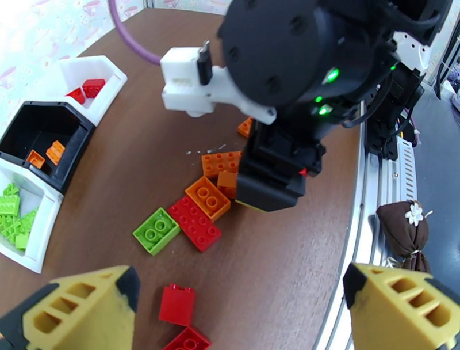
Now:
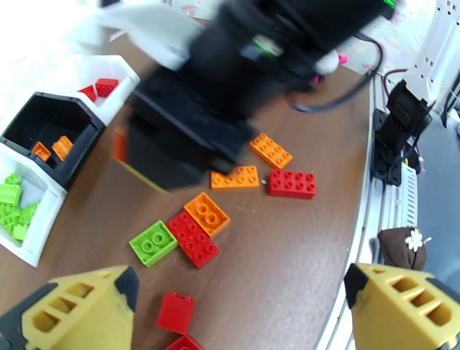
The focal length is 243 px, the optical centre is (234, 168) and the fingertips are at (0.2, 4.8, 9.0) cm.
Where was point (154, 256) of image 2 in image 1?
[157, 243]
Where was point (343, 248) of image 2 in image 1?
[342, 227]
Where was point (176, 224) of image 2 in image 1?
[177, 209]
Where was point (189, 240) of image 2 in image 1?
[191, 224]
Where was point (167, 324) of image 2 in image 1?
[169, 317]
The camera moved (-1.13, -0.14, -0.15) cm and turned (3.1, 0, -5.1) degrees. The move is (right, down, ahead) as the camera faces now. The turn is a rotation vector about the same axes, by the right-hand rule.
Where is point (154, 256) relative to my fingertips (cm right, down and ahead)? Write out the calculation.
Same point in image 1: (157, 243)
Lens distortion: small
With the camera's turn undone = (157, 243) rotated by (-3.1, 0, 5.1) degrees = (149, 250)
Parallax in y = 250 - 256 = -6 px, too small to triangulate
Depth by eye: about 24.6 cm
Right of the camera: about -9.0 cm
Down from the camera: about 9.9 cm
From the fingertips = (right, down, depth) - fingertips = (-9.0, 9.9, 24.6) - (0.2, 4.8, 9.0) = (-9.2, 5.1, 15.6) cm
Between the fingers? no
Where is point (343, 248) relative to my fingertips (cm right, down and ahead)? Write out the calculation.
Same point in image 1: (342, 227)
Lens distortion: small
With the camera's turn undone = (342, 227) rotated by (-3.1, 0, 5.1) degrees = (337, 251)
Parallax in x = 337 - 343 = -6 px, too small to triangulate
Depth by eye: about 29.1 cm
Right of the camera: about 14.9 cm
Down from the camera: about 11.0 cm
From the fingertips = (right, down, depth) - fingertips = (14.9, 11.0, 29.1) - (0.2, 4.8, 9.0) = (14.7, 6.2, 20.1) cm
Between the fingers? no
